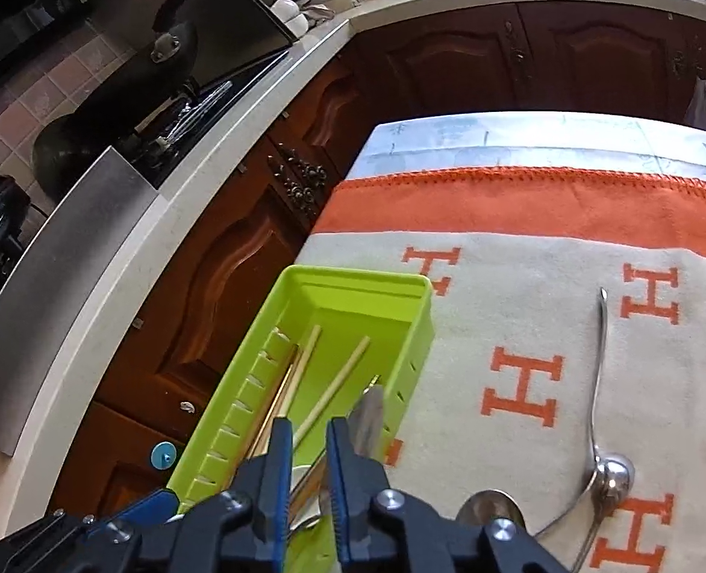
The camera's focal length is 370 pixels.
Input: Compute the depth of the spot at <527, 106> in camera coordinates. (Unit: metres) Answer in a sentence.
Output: That's 0.666 m.
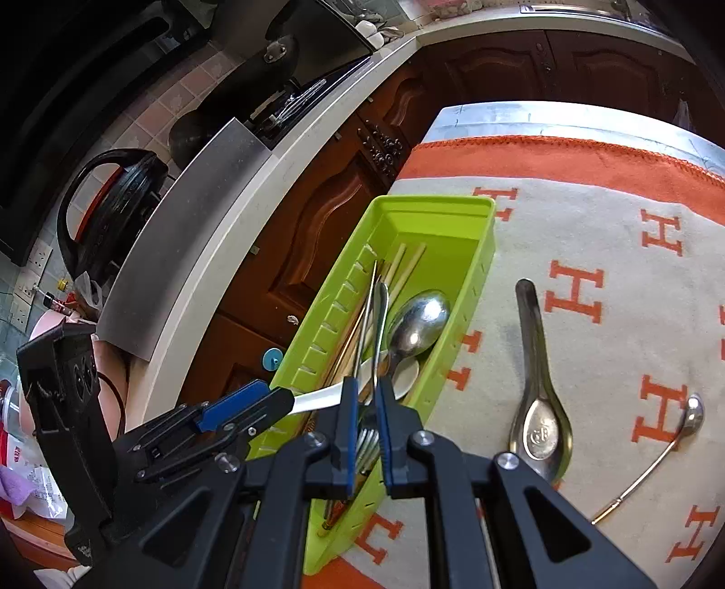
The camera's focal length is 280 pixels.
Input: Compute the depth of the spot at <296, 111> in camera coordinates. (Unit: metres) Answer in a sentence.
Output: That's 0.442 m.
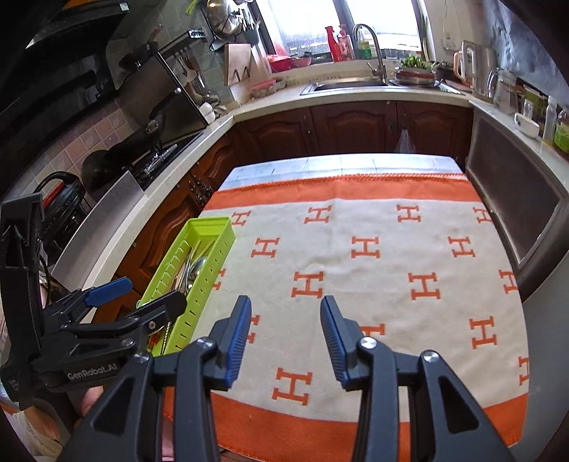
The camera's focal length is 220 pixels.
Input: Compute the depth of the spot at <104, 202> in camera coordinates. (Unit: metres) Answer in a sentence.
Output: That's 0.396 m.
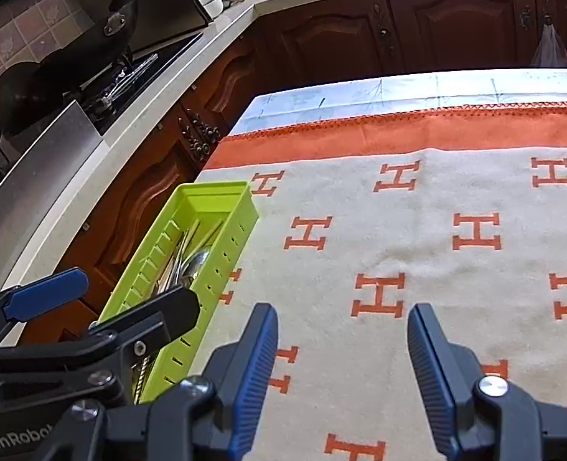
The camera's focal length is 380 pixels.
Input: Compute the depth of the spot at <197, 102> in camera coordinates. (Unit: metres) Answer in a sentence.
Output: That's 0.751 m.
